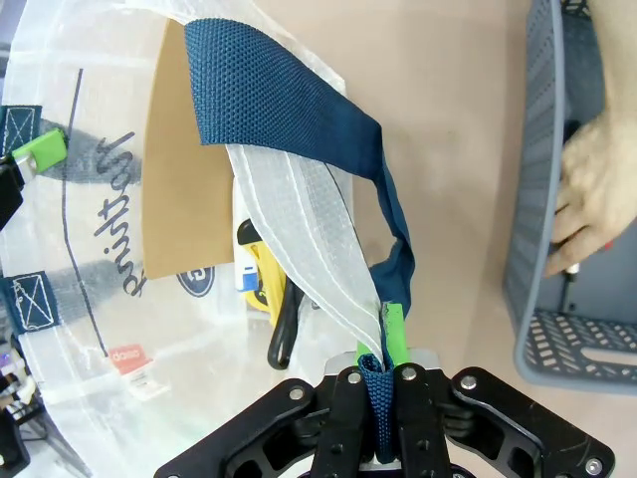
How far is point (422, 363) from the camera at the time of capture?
117mm

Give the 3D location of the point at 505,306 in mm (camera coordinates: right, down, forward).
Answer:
(172, 50, 293)

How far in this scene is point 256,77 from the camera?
3.74 inches

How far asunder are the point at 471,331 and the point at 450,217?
0.105 metres

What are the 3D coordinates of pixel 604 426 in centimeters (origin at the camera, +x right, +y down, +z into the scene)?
(30.4, 18.4, 25.5)

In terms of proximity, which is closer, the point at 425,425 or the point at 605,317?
the point at 425,425

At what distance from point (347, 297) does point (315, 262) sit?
18mm

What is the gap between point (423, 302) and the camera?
0.320 m

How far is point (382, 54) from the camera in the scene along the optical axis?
0.311m

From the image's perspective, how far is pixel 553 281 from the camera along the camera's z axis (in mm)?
266

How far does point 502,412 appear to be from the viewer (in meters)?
0.081

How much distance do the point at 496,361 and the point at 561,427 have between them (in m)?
0.259

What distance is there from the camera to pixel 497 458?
85 millimetres

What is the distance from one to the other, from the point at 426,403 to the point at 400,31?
33.6 cm

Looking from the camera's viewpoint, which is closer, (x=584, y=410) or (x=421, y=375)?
(x=421, y=375)

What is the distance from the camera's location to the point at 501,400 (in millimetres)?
85

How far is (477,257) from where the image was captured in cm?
29.9

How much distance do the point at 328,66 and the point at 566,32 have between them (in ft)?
0.787

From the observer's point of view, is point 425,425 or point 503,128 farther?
point 503,128

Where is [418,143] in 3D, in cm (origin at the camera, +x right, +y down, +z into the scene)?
(9.5, -9.6, 30.9)

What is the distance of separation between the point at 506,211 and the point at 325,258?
23.6cm

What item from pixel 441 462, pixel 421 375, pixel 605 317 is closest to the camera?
pixel 441 462

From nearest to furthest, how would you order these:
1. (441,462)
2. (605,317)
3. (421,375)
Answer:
(441,462) → (421,375) → (605,317)
